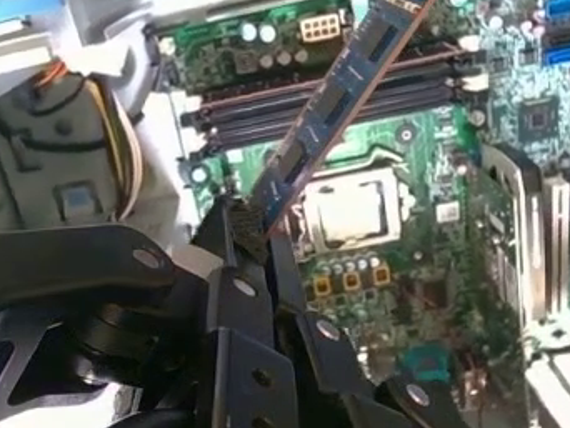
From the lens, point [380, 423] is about 0.093 meters away.
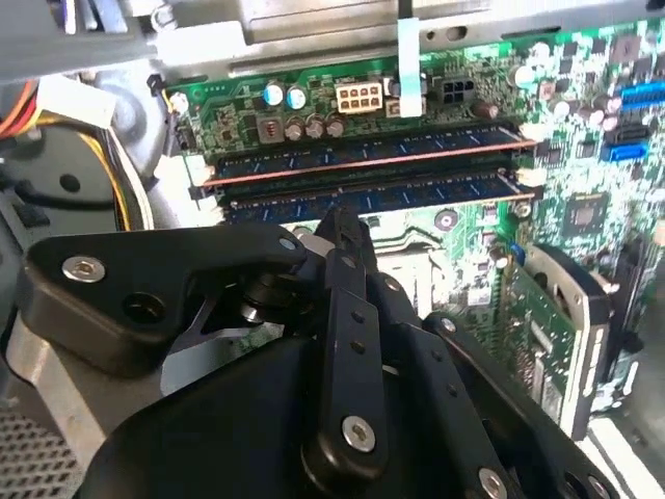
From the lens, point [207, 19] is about 0.179 meters away.
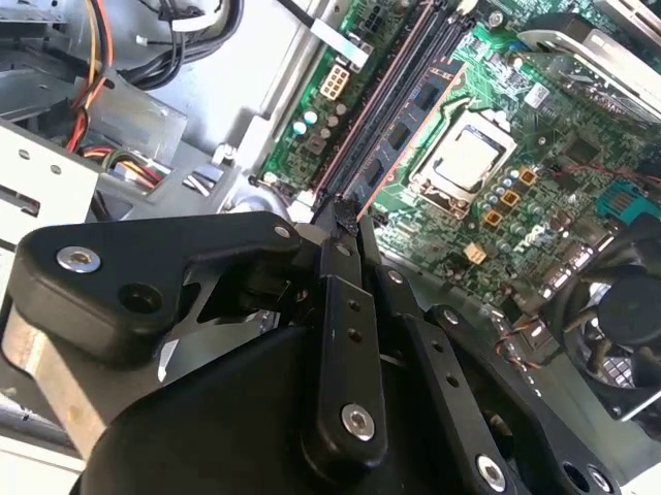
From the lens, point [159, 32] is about 0.259 meters away.
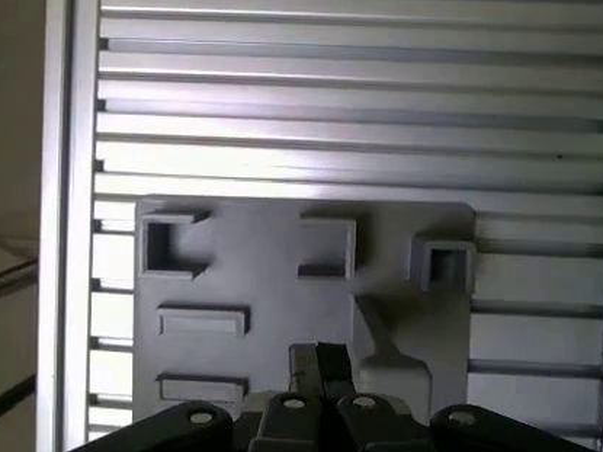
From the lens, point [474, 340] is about 0.378 meters away.
